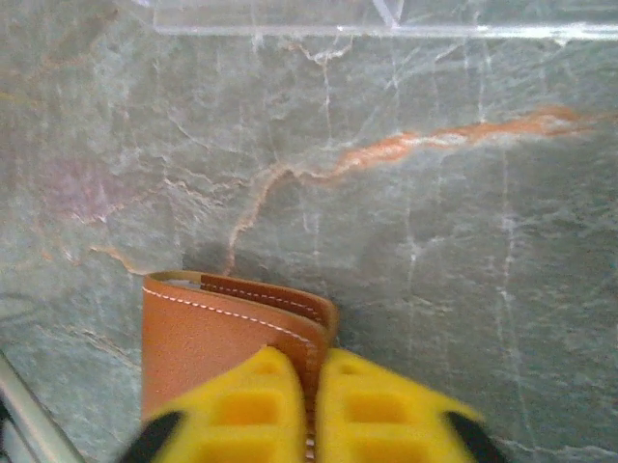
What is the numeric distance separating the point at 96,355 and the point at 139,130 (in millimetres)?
108

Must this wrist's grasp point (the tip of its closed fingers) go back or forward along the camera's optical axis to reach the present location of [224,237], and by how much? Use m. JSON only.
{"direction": "forward", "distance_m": 0.032}

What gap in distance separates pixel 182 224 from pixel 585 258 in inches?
4.70

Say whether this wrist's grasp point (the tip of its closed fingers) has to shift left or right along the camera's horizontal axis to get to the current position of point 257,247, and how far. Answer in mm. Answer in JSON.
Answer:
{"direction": "left", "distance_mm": 18}

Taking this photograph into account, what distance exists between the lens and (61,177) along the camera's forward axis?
0.191 m

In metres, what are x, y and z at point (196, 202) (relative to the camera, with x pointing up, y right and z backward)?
(0.009, -0.041, -0.133)

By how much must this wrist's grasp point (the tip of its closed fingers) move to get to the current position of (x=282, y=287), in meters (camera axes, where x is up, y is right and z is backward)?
(0.018, -0.009, -0.014)

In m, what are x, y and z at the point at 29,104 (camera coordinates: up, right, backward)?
(0.069, -0.159, -0.210)

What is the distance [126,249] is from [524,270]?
0.147 meters

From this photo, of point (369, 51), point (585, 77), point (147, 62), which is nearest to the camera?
point (585, 77)

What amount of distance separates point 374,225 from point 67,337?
0.183 metres

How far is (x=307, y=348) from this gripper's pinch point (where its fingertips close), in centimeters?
1.0

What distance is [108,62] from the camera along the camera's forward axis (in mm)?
162

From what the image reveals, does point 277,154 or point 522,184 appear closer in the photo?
point 522,184

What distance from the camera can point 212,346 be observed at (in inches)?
4.13

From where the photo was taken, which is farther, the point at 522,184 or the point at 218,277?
the point at 218,277

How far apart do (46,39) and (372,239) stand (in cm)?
20.9

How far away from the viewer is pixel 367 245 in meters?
0.096

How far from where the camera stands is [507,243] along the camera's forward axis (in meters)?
0.078

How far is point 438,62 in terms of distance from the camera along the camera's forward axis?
0.085 m

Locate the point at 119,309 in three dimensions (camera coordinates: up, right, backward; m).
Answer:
(-0.035, -0.085, -0.164)

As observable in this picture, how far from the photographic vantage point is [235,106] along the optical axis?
0.121 metres

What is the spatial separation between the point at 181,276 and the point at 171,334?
0.072 feet

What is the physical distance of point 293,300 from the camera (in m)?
0.104

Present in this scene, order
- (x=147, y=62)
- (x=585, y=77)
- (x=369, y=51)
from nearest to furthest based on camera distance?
(x=585, y=77) < (x=369, y=51) < (x=147, y=62)

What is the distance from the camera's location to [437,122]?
85mm
